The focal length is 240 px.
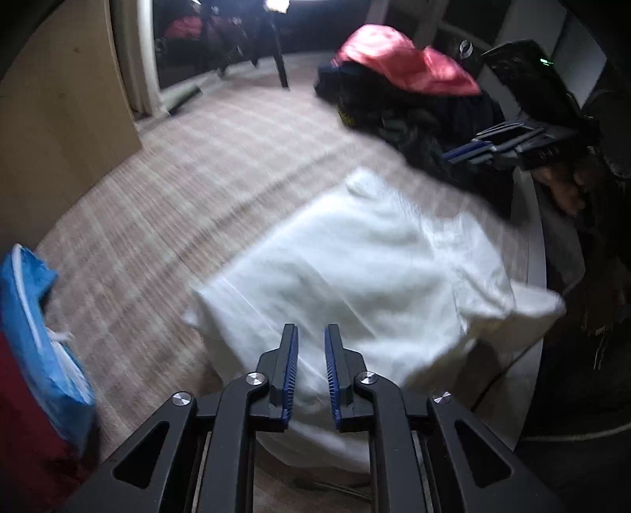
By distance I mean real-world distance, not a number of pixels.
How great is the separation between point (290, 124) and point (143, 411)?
0.466 meters

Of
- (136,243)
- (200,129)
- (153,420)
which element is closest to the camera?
(153,420)

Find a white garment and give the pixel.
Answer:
[367, 284]

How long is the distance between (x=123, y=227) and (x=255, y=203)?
0.609 feet

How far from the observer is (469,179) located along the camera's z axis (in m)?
0.319

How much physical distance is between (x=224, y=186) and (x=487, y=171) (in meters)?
0.408

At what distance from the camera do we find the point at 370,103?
0.336 meters

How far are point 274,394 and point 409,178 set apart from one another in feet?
1.108

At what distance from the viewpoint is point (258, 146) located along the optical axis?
35.0cm

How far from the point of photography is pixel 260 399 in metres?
0.069

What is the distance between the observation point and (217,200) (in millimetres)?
286

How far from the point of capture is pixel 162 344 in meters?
0.178

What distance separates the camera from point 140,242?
0.239m

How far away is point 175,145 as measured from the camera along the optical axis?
12.93 inches

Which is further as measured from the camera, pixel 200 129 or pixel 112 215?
pixel 200 129

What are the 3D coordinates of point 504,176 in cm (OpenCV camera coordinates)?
(32.0, -14.8, 29.3)

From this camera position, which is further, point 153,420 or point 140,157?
point 140,157

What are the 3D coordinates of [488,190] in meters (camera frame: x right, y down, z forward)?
(0.297, -0.126, 0.318)
